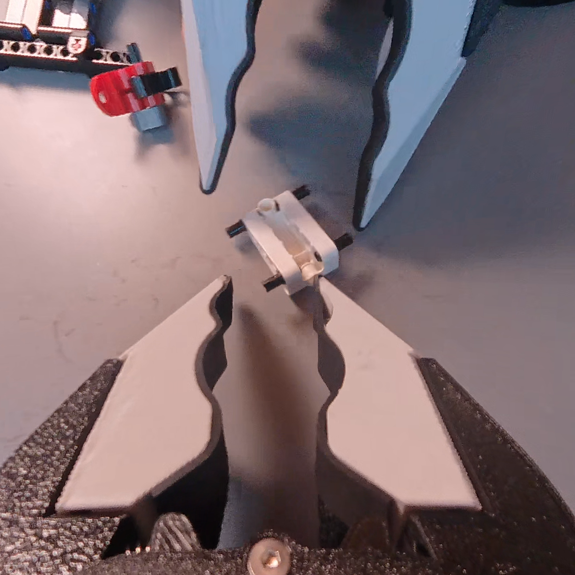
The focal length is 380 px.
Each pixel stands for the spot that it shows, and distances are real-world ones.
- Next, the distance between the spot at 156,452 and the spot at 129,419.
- 1.1 centimeters.
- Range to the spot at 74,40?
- 18.3 centimeters.
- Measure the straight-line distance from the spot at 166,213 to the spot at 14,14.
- 12.8 centimeters.
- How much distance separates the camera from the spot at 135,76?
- 16.5 centimeters.
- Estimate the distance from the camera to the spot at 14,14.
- 19.5 centimeters.
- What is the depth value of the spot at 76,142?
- 18.5 centimeters.
